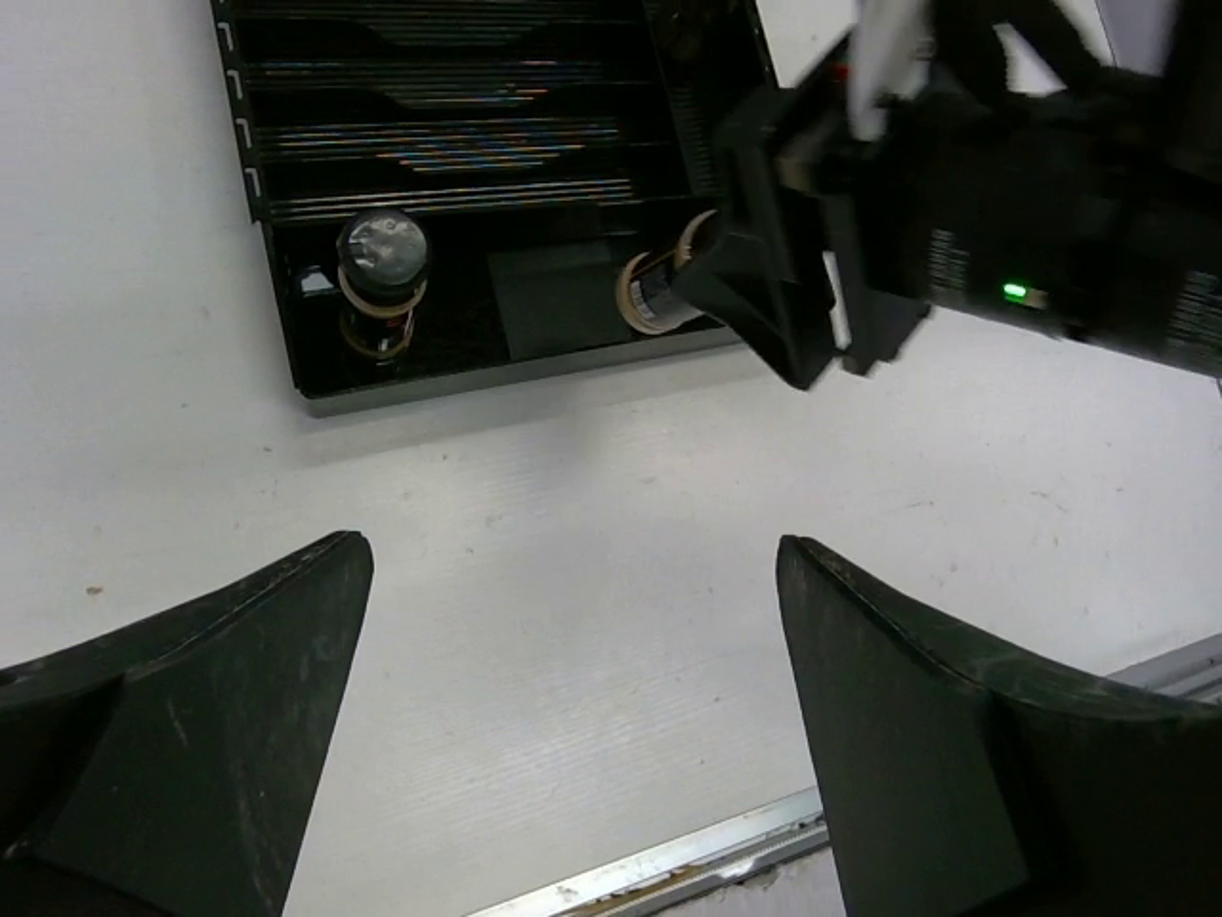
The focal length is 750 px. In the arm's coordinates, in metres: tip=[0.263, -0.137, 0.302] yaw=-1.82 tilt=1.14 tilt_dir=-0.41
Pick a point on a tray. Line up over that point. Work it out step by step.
Tray: pixel (554, 302)
Going straight down, the gripper lands at: (417, 606)
Gap right in the picture ≈ 0.071 m
Gap up in the picture ≈ 0.185 m
Picture right, in the arm's axes = (cos(yaw), sin(yaw)) = (cos(-1.82), sin(-1.82)) = (-0.247, -0.969)
Picture up, in the arm's axes = (-sin(yaw), cos(yaw)) = (0.969, -0.247)
Move = gap right × picture right + gap up × picture up = 0.071 × (-0.247, -0.969) + 0.185 × (0.969, -0.247) = (0.162, -0.114) m
New position = tip + move = (0.263, -0.137) + (0.162, -0.114) = (0.425, -0.251) m
Length of the move = √(0.162² + (-0.114)²) = 0.198 m
Lined up before moving (within 0.02 m)? 0.198 ≥ 0.02, so no
